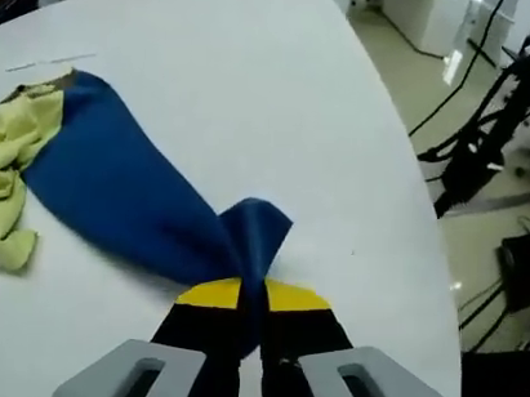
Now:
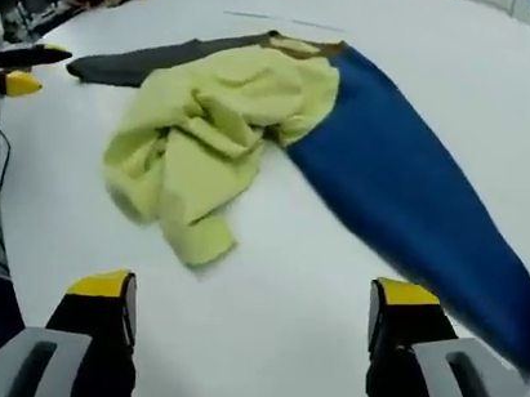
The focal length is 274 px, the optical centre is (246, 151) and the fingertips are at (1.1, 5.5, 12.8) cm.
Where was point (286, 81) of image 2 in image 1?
[25, 122]
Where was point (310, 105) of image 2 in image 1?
[43, 136]
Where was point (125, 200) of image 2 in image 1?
out of view
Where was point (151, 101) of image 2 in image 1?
out of view
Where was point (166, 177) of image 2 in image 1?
out of view
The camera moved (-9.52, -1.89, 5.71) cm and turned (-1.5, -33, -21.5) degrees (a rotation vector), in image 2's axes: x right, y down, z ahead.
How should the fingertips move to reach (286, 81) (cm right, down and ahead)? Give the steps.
In image 1: (25, 122)
Lens distortion: too large to triangulate
Depth ≈ 27.5 cm
Right of the camera ≈ 4.2 cm
Down from the camera ≈ -7.3 cm
Offset = (right, down, depth) − fingertips = (4.2, -7.3, 27.5) − (1.1, 5.5, 12.8) = (3.1, -12.8, 14.7) cm
Between the fingers? no
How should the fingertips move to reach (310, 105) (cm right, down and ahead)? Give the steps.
In image 1: (43, 136)
Lens distortion: too large to triangulate
Depth ≈ 26.4 cm
Right of the camera ≈ 6.4 cm
Down from the camera ≈ -4.6 cm
Offset = (right, down, depth) − fingertips = (6.4, -4.6, 26.4) − (1.1, 5.5, 12.8) = (5.3, -10.1, 13.6) cm
Between the fingers? no
